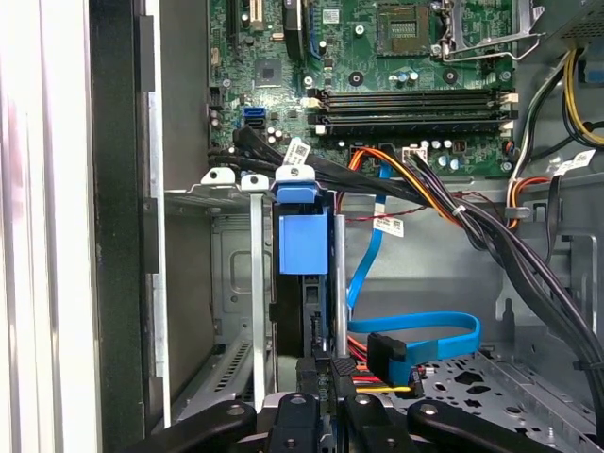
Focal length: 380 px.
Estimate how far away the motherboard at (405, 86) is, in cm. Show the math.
True size ≈ 23.8 cm
Edges: (211, 83), (512, 89)
Apparent size = sqrt((512 - 211)^2 + (89 - 83)^2) = 301 px
Depth = focal length * true size / apparent size = 380 * 23.8 / 301 = 30.0 cm
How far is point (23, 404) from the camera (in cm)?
34.0
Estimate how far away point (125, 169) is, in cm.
15.1
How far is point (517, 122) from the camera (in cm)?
30.3
